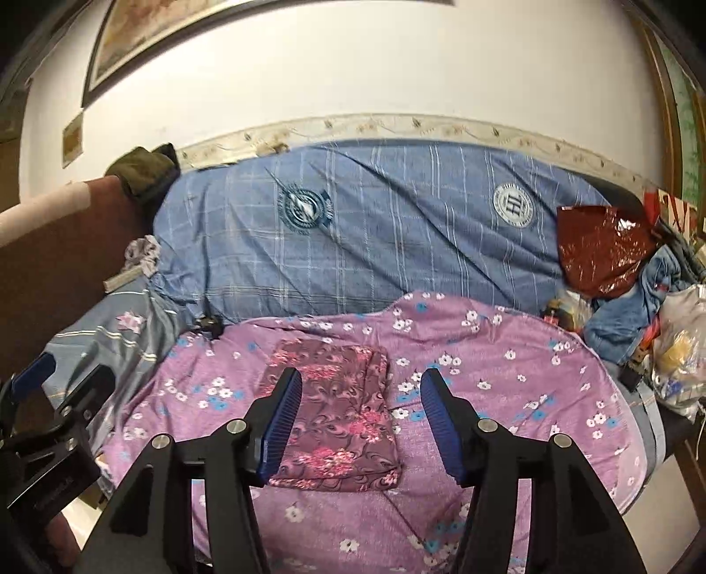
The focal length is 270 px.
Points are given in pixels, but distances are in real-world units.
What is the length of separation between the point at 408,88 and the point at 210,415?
106.4 cm

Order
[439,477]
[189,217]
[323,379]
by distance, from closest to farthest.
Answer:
[439,477] → [323,379] → [189,217]

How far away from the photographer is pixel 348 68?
0.672m

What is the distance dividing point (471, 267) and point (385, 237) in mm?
223

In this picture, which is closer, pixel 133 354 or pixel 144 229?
pixel 133 354

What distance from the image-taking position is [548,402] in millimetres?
362

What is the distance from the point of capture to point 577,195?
543 mm

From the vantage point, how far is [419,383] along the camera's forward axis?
1.524 feet

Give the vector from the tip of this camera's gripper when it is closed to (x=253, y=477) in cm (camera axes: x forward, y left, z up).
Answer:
(-6.7, 3.1, -1.4)

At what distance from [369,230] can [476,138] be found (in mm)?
565

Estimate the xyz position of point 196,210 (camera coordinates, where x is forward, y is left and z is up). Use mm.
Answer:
(643, 460, 260)

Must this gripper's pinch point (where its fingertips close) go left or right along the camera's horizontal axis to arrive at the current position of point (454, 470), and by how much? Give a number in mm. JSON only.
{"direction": "right", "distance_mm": 29}

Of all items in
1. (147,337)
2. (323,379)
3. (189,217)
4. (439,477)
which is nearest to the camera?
(439,477)

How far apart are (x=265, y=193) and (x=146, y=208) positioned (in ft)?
1.706

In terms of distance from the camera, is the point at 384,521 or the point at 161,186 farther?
the point at 161,186

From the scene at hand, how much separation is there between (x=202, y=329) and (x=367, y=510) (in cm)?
60.0

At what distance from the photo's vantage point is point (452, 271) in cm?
62.7

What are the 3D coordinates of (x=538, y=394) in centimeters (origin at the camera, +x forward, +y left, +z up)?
(38.6, -32.3, -16.6)

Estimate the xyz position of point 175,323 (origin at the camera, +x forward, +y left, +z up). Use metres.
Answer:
(0.602, 0.484, -0.057)

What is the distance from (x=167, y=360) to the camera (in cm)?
50.6

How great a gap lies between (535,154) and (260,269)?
3.405ft

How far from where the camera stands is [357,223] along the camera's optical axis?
0.632 metres

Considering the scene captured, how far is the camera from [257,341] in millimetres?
589

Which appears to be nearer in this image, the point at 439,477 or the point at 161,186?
the point at 439,477

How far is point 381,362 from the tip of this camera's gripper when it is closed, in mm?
338

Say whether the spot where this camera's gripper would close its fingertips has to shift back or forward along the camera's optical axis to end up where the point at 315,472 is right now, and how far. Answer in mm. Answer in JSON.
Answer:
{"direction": "forward", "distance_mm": 159}

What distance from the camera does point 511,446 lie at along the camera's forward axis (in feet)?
0.211
